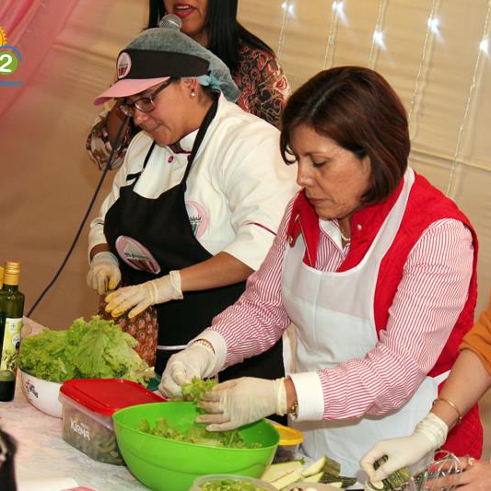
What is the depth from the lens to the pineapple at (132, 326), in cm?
248.6
